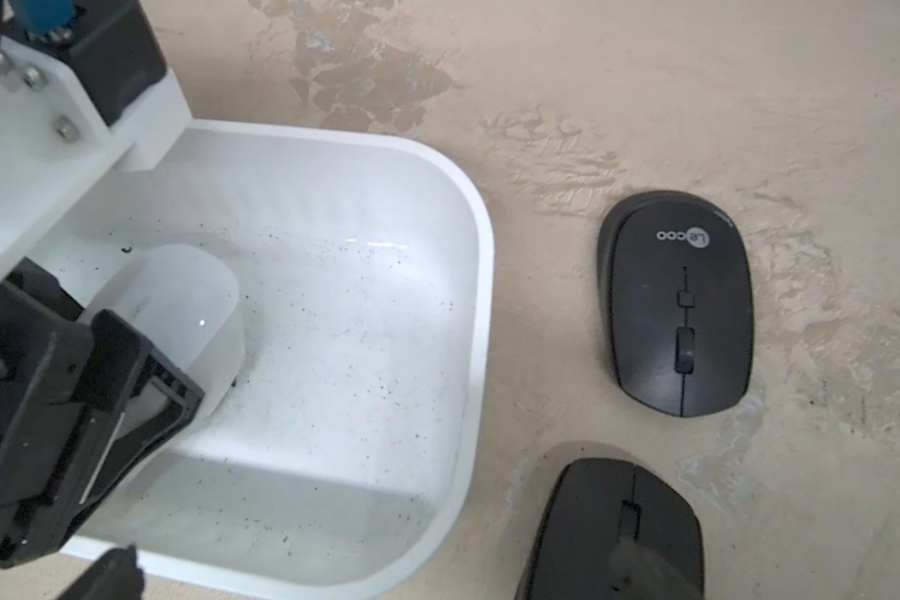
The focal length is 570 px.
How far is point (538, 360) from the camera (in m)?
0.266
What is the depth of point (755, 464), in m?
0.236
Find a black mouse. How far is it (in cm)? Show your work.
Location: (671, 257)
Opposite edges: (661, 191), (694, 415)
Apparent size = sqrt((694 - 661)^2 + (415 - 191)^2) = 226 px
Actual size ≈ 9.2 cm
Depth = focal length * actual size / apparent size = 570 * 9.2 / 226 = 23.2 cm
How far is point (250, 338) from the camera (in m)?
0.286
